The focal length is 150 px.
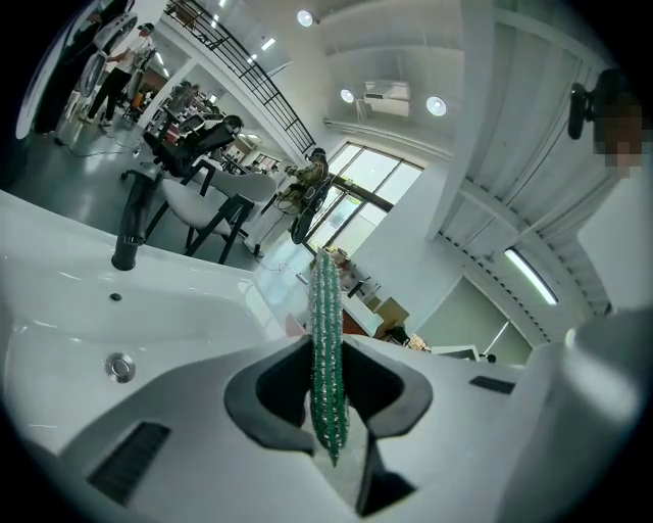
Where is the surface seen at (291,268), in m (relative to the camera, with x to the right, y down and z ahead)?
(-0.547, 0.142, 2.430)

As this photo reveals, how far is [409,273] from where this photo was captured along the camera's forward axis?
3.330 metres

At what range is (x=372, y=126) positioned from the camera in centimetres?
411.0

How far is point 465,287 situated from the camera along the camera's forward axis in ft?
9.025

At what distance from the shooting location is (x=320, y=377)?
0.080m

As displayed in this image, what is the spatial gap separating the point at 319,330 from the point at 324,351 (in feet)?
0.046

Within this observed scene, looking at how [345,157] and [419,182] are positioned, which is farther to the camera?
[345,157]

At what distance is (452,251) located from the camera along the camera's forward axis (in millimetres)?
2991

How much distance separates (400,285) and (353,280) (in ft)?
3.749

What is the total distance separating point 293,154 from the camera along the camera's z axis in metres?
5.198

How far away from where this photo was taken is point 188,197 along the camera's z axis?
1.920 ft

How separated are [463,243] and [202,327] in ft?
13.296

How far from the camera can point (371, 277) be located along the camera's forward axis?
11.848 feet

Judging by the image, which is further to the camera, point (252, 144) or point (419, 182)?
point (252, 144)

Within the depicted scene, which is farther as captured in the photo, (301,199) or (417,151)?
(417,151)

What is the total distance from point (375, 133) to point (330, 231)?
373.2 centimetres

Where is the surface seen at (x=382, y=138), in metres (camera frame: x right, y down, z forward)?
(1.944, -4.145, 4.286)
